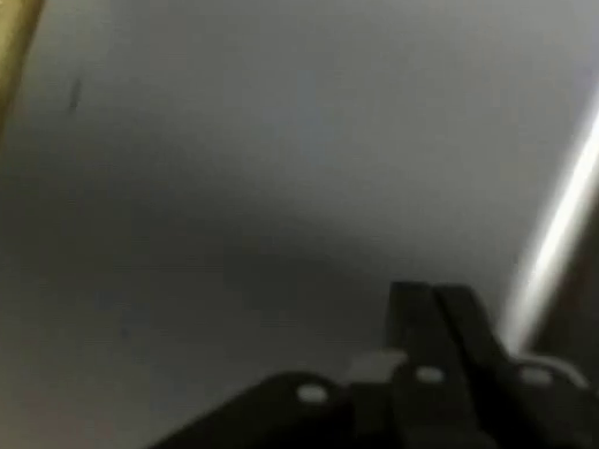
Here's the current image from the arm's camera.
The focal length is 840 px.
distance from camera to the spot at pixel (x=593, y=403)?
The spot at pixel (x=593, y=403) sits about 4.8 inches away.
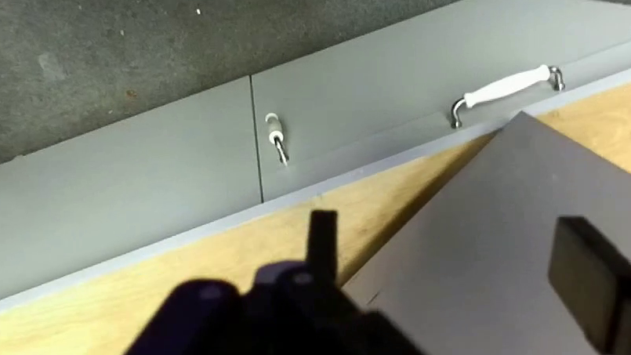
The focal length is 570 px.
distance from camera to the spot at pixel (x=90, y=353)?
The spot at pixel (x=90, y=353) sits about 24.6 inches away.
